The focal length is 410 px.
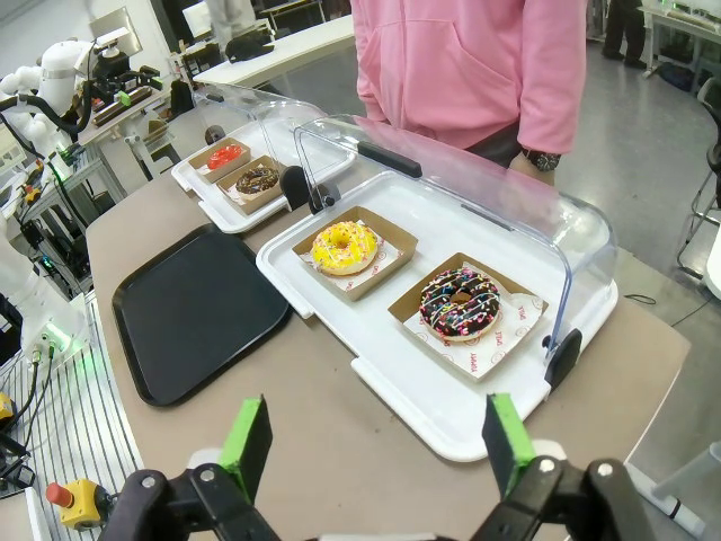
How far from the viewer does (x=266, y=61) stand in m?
1.505

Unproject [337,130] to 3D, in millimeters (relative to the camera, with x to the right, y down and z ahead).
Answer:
(-31, -194, 505)

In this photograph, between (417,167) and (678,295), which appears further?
(678,295)

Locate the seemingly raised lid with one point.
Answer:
(473, 185)

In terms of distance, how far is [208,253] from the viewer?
0.699 metres

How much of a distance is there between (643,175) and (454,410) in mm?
2081

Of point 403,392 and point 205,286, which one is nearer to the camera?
point 403,392

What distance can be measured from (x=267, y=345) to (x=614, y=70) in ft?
12.415

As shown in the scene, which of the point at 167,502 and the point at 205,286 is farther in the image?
the point at 205,286

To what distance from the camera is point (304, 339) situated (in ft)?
1.672

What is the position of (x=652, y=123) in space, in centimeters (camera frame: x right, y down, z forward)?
(195.9, -104.7, 207.8)

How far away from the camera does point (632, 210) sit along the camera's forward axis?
1.607 metres

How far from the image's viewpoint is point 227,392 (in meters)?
0.477

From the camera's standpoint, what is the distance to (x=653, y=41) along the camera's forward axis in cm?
258.7

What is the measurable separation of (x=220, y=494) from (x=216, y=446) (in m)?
0.392

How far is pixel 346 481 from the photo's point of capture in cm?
36.8

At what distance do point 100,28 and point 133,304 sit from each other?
5412 mm

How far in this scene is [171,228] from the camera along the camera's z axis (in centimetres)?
79.6
